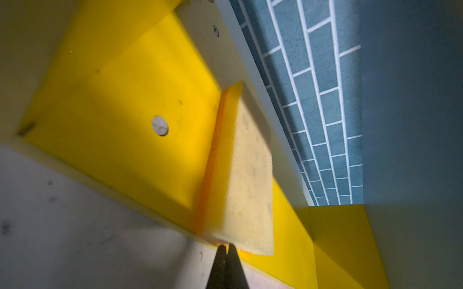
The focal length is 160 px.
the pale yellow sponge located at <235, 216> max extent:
11.3 cm
